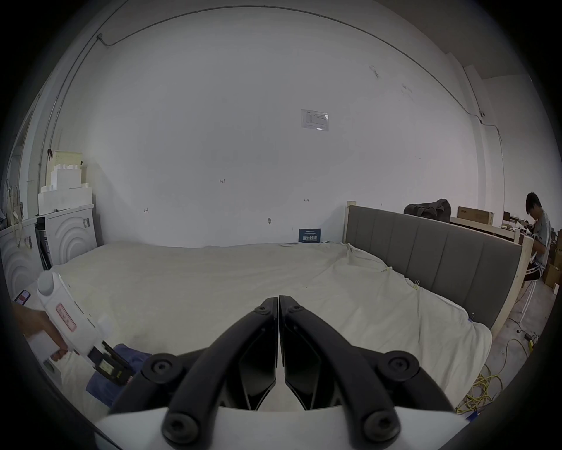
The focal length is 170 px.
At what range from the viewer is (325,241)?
4.258ft

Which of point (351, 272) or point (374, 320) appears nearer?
point (374, 320)

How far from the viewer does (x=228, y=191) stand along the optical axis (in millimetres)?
1103

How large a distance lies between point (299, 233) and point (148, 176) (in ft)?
4.114

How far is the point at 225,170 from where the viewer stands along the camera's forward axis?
107.1 centimetres

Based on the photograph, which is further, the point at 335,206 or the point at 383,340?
the point at 335,206

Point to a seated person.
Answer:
[537,231]

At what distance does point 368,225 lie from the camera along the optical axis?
93.0 centimetres

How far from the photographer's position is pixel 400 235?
0.663 meters

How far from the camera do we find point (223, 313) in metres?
0.458

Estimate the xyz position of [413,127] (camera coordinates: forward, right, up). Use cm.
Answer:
(124.6, 147.0, 108.3)

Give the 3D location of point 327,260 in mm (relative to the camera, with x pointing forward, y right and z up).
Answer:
(863, 250, -189)

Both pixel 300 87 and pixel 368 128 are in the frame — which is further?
pixel 368 128

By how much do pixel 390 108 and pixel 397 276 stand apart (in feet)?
5.325

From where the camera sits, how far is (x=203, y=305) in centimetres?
48.0

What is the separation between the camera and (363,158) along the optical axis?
1.226 metres

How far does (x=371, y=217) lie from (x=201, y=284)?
37.88 inches

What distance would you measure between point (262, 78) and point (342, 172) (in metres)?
0.995
